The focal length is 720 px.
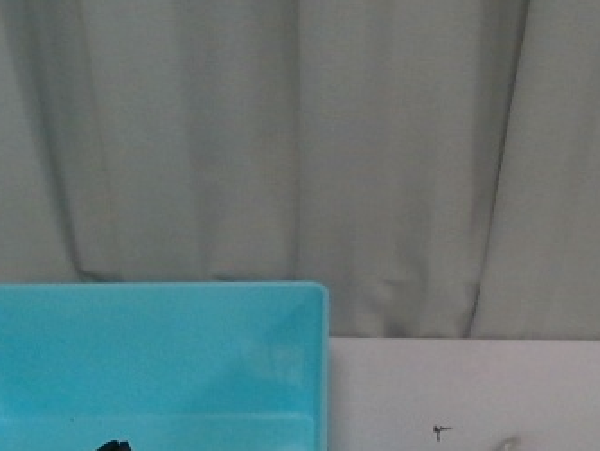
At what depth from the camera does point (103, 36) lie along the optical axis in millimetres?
453

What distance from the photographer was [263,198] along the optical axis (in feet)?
1.68

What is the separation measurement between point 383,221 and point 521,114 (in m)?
0.12

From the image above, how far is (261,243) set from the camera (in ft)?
1.74

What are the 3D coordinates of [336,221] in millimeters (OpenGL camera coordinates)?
(26, 2, -508)

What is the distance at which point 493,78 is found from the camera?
46.3cm

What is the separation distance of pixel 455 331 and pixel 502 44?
0.23 meters

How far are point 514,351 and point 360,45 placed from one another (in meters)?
0.27

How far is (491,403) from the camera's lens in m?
0.50

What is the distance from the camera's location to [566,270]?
51.9 centimetres

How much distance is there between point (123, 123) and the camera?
48.1 centimetres

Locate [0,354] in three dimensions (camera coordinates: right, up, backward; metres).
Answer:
(-0.194, -0.085, -0.473)

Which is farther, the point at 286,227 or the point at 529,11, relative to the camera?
the point at 286,227

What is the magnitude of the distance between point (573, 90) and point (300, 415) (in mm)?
276

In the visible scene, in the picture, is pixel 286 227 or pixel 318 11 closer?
pixel 318 11

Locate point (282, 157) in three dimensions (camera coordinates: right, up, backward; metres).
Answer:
(-0.011, 0.045, -0.497)

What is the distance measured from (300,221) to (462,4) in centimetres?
17.8

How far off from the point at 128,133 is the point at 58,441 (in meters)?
0.21

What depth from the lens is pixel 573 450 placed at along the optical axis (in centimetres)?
45.1

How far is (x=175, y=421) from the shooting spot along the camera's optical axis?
18.99 inches
